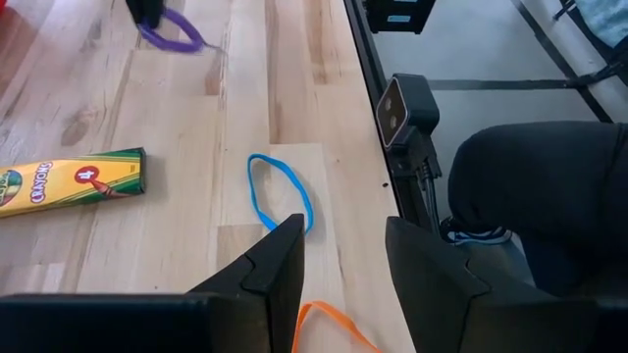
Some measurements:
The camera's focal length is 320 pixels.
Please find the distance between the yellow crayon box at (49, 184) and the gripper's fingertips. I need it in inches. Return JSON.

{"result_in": 9}

